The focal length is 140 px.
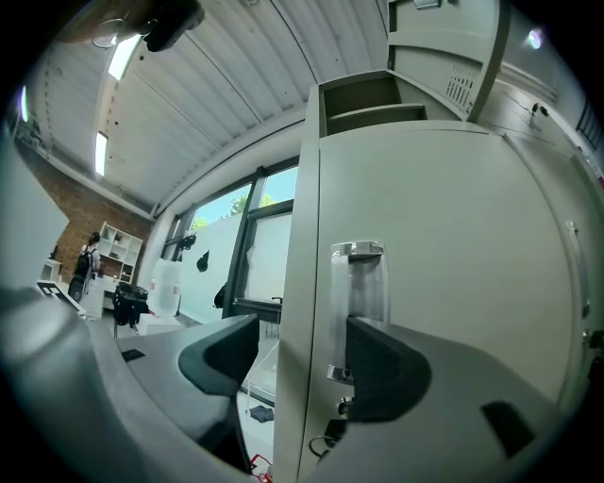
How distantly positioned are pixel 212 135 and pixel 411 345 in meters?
2.292

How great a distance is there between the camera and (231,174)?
165.3 centimetres

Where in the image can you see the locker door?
(454, 227)

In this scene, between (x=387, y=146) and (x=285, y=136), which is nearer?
(x=387, y=146)

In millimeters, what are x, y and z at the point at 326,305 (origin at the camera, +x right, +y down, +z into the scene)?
(19, 43, 101)

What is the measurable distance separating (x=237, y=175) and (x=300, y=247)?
1993 mm

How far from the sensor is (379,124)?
0.152m

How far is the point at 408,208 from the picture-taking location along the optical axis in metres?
0.103

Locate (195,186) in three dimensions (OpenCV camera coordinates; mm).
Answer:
(-1625, -948, 1829)

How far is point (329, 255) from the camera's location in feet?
0.366

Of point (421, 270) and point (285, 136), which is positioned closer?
point (421, 270)

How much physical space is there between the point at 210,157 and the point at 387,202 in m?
2.415

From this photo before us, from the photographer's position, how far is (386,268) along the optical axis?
98 mm

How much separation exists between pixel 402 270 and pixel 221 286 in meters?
1.470

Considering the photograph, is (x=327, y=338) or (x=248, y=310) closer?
(x=327, y=338)

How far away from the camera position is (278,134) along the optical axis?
1.199 metres

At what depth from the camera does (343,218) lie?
0.116 metres

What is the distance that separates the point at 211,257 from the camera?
4.831 ft
